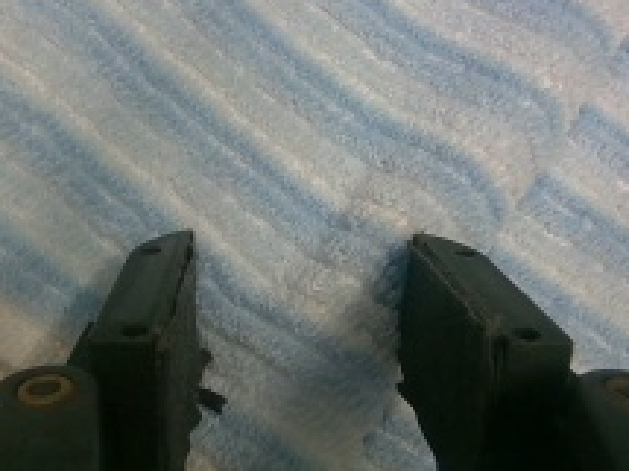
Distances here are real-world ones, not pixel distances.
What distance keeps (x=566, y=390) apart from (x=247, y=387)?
4.6cm

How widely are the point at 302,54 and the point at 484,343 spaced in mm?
60

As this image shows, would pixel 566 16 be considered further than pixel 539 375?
Yes

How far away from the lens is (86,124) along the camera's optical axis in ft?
0.326

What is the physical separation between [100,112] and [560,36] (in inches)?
3.33

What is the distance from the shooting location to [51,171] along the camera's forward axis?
0.097 metres

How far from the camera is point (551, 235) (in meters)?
0.117

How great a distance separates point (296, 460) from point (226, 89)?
0.202 ft

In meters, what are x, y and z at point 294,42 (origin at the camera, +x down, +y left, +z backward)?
(-0.033, 0.004, -0.111)

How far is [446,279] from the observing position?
0.089 m

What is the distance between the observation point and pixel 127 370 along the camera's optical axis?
70mm

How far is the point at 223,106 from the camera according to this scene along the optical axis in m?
0.106

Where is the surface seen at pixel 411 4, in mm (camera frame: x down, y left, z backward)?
(-42, -17, -120)

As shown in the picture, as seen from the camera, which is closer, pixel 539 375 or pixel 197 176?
pixel 539 375

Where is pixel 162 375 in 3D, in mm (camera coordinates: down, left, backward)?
(16, 18, -71)

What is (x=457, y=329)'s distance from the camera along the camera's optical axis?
3.28 inches

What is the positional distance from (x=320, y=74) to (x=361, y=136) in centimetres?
1.3

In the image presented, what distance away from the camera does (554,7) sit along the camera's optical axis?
126mm

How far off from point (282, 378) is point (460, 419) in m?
0.030

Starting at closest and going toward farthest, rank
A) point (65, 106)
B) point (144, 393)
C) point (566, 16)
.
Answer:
point (144, 393), point (65, 106), point (566, 16)

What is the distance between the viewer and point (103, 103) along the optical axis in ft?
0.331

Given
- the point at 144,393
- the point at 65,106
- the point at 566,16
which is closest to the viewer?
the point at 144,393
